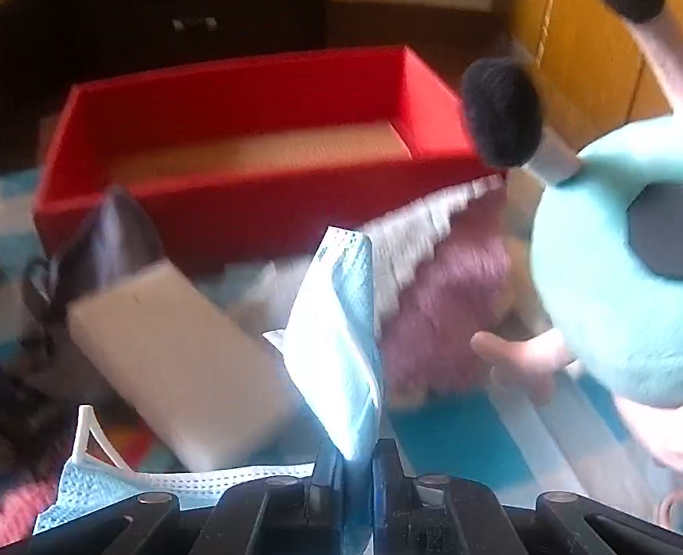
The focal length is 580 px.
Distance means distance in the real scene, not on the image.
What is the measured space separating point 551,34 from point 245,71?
83.9 cm

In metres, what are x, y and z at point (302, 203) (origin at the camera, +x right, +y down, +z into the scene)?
(-0.022, -0.041, 0.322)

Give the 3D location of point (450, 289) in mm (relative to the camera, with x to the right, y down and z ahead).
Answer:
(50, 5, 263)

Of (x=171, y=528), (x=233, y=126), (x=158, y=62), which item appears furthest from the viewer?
(x=158, y=62)

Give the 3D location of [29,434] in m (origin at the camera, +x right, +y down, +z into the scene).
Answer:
(-0.146, 0.070, 0.237)

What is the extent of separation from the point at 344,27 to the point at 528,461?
138.8 cm

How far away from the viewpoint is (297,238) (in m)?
0.338

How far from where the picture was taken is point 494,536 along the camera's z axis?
0.249ft

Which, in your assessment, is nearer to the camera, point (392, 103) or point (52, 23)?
point (392, 103)

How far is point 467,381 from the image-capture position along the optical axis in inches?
10.59

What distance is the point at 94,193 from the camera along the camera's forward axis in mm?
398

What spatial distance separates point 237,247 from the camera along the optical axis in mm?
332

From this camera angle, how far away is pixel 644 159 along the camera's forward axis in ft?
0.342

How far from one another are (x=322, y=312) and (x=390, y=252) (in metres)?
0.132

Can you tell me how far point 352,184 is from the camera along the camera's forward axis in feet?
1.060

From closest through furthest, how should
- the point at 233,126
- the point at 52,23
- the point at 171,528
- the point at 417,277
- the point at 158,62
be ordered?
1. the point at 171,528
2. the point at 417,277
3. the point at 233,126
4. the point at 52,23
5. the point at 158,62

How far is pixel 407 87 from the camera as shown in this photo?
0.476m

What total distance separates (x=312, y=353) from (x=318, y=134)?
36.7 cm

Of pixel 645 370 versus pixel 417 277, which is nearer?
pixel 645 370

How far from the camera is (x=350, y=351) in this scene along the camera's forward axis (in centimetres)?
13.3

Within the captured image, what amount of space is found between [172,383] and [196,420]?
0.018 metres

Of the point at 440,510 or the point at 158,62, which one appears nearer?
the point at 440,510

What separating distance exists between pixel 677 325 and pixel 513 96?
5.6 cm
